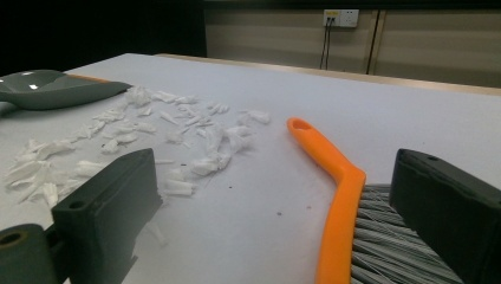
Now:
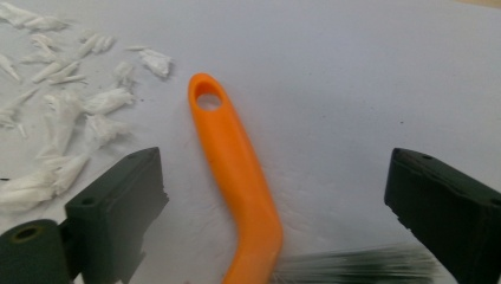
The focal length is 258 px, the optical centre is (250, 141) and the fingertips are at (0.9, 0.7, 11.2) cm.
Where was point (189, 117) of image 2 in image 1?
[289, 138]
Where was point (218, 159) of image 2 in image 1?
[314, 151]
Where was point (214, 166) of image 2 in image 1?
[313, 154]
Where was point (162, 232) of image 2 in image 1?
[287, 187]
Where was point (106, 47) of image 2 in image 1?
[226, 110]
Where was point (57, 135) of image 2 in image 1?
[213, 143]
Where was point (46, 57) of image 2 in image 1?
[191, 114]
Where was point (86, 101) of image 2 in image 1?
[225, 130]
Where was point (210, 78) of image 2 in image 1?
[300, 119]
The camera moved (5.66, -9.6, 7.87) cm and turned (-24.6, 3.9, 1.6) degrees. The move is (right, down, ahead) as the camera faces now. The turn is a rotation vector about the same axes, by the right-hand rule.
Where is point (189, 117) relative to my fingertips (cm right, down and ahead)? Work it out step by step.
In image 1: (289, 138)
Lens distortion: small
Without the rotation = (289, 138) rotated by (24.6, -3.9, -1.6) degrees = (272, 19)
Parallax in y = 19 - 117 = -98 px
Pixels from centre = 19 - 141 = -122 px
Depth = (focal length · move down - pixels from centre · move ahead) / parallax = (258 · (-9.6) - (-122) · 7.87) / (-98) = (-2476.8 - (-960.14)) / (-98) = -1516.66 / (-98) = 15.5 cm
Right of the camera = (x - centre x) · depth / focal length = (189 - 250) · 15.5 / 258 = -3.7 cm
Down from the camera = (y - centre y) · depth / focal length = (117 - 141) · 15.5 / 258 = -1.4 cm
From the fingertips = (right, down, depth) - fingertips = (-3.7, -1.4, 15.5) - (0.9, 0.7, 11.2) = (-4.6, -2.1, 4.3) cm
If I closed now, would that point be between the fingertips? no
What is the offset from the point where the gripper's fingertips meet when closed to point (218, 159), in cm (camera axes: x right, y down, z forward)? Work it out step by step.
In image 1: (314, 151)
Lens distortion: small
Without the rotation = (314, 151) rotated by (24.6, -3.9, -1.6) degrees = (298, 34)
Parallax in y = 34 - 159 = -125 px
Pixels from centre = 34 - 141 = -107 px
Depth = (focal length · move down - pixels from centre · move ahead) / parallax = (258 · (-9.6) - (-107) · 7.87) / (-125) = (-2476.8 - (-842.09)) / (-125) = -1634.71 / (-125) = 13.1 cm
Right of the camera = (x - centre x) · depth / focal length = (218 - 250) · 13.1 / 258 = -1.6 cm
Down from the camera = (y - centre y) · depth / focal length = (159 - 141) · 13.1 / 258 = 0.9 cm
From the fingertips = (right, down, depth) - fingertips = (-1.6, 0.9, 13.1) - (0.9, 0.7, 11.2) = (-2.5, 0.2, 1.9) cm
If I closed now, would that point be between the fingertips? no
